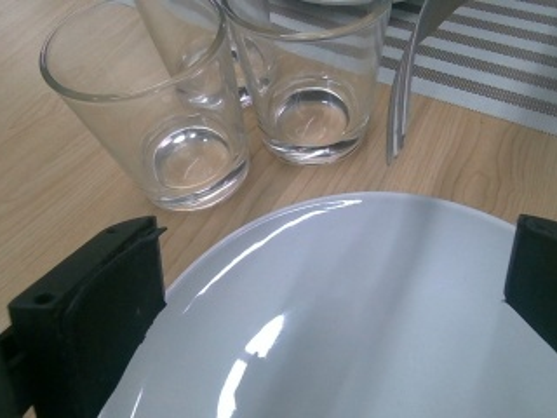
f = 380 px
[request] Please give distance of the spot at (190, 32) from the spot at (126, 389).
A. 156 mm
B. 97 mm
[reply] A. 156 mm
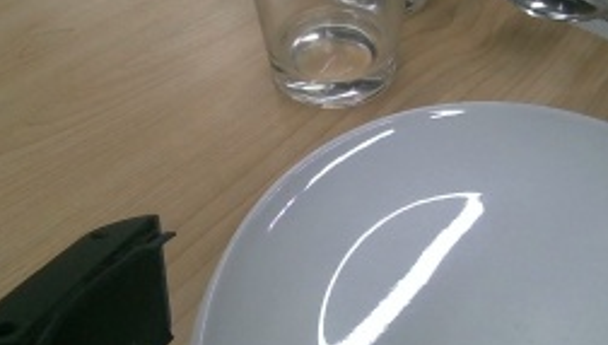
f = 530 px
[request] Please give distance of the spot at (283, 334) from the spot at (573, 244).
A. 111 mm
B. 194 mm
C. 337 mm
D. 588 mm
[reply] A. 111 mm
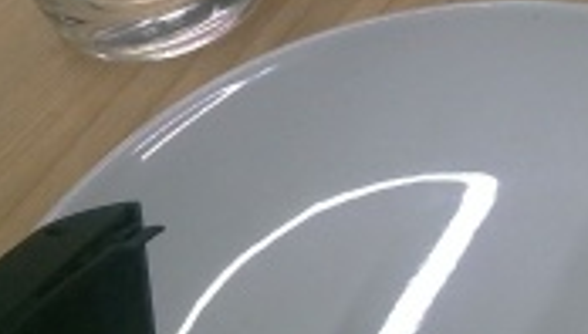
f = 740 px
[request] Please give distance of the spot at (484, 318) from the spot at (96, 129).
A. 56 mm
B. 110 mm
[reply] B. 110 mm
